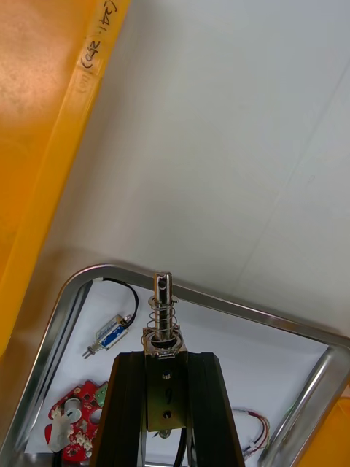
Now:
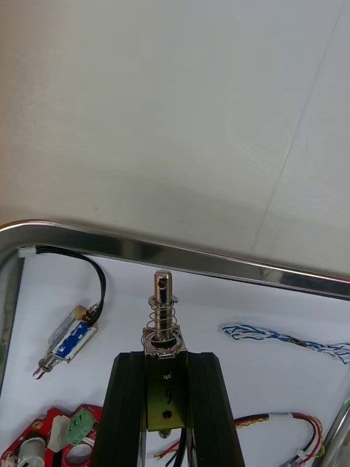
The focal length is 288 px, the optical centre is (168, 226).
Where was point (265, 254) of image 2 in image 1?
[240, 295]
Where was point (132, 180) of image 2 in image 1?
[163, 242]
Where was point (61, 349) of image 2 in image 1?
[104, 341]
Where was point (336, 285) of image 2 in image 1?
[282, 322]
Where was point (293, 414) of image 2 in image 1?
[249, 412]
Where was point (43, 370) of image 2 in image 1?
[90, 353]
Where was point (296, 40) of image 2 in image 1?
[272, 170]
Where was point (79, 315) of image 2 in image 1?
[118, 321]
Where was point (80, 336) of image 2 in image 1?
[118, 334]
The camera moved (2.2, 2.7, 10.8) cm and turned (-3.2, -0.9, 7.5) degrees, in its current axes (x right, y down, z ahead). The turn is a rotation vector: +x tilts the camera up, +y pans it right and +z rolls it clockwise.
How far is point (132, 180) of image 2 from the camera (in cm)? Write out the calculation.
In image 1: (163, 242)
Lens distortion: small
Without the rotation = (163, 242) rotated by (3.2, 0.9, -7.5) degrees = (169, 226)
Shift in y = 226 - 180 = 46 px
Pixels from centre = 226 - 226 = 0 px
Depth = (focal length * move down - pixels from centre * move ahead) / shift = (288 * 2.7 - 0 * 10.8) / 46 = (777.6 - 0) / 46 = 777.6 / 46 = 16.9 cm
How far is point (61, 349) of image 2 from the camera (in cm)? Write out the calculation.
In image 1: (104, 341)
Lens distortion: small
Without the rotation = (104, 341) rotated by (3.2, 0.9, -7.5) degrees = (124, 329)
Shift in x = 124 - 61 = 63 px
Pixels from centre = 124 - 168 = -44 px
Depth = (focal length * move right - pixels from centre * move ahead) / shift = (288 * 2.2 - (-44) * 10.8) / 63 = (633.6 - (-475.2)) / 63 = 1108.8 / 63 = 17.6 cm
